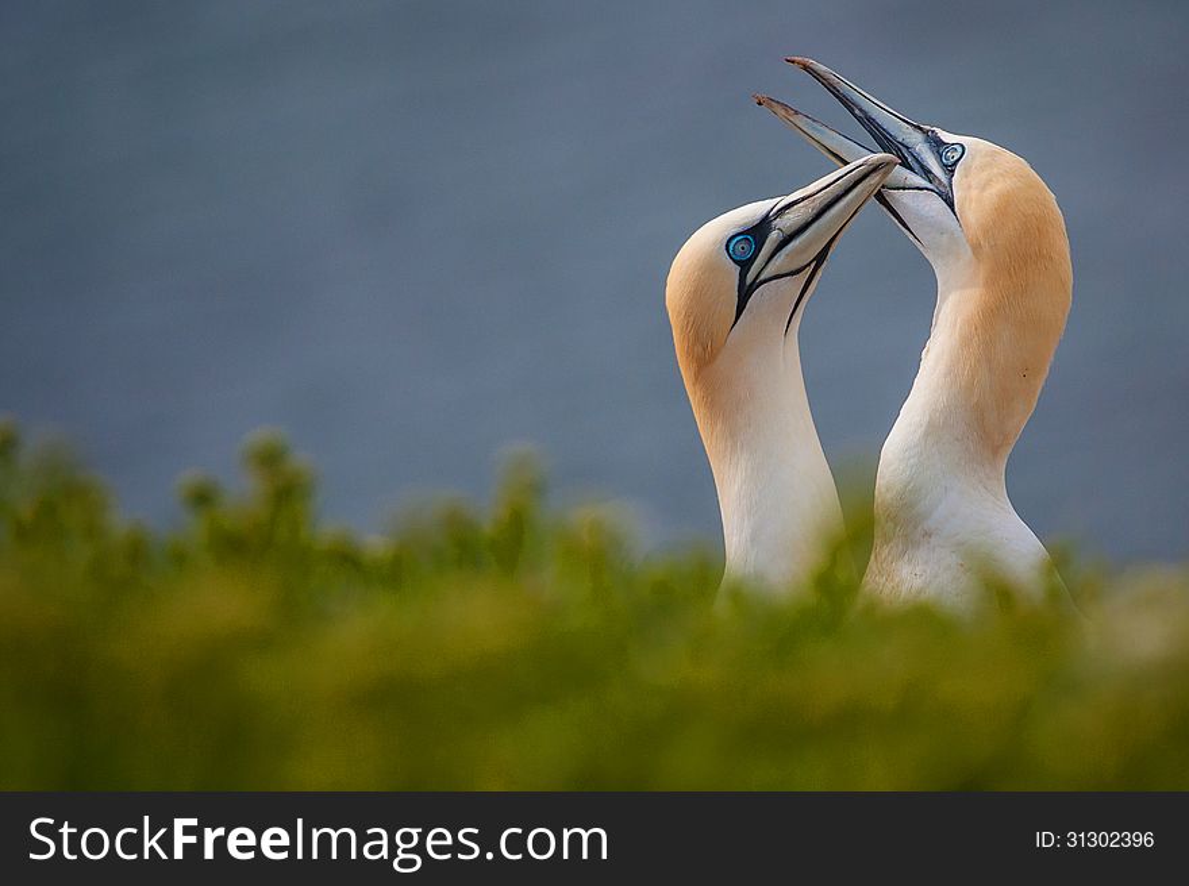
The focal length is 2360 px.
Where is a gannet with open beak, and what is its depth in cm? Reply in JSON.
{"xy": [964, 350], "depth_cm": 145.7}
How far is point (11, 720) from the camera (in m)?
0.852
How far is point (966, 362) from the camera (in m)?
1.454
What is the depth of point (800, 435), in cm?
146.5
